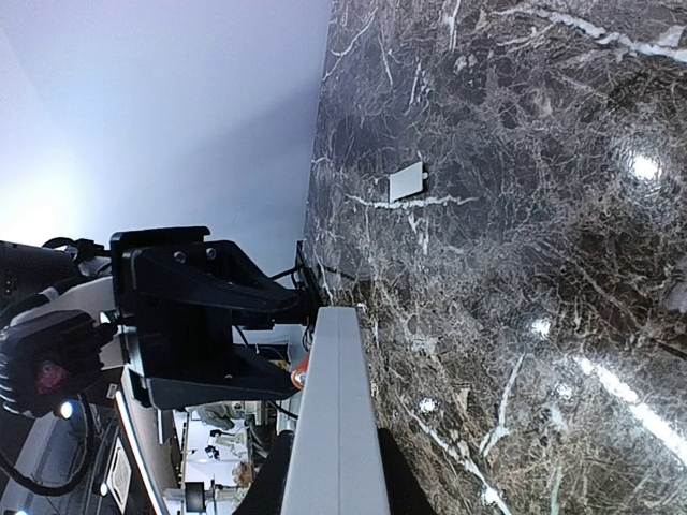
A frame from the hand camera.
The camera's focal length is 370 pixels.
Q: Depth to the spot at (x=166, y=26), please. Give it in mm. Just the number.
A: 577
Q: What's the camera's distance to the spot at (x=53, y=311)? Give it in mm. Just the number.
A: 133
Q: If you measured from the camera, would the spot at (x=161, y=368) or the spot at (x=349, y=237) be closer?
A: spot at (x=161, y=368)
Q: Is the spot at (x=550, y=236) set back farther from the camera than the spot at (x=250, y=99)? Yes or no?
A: No.
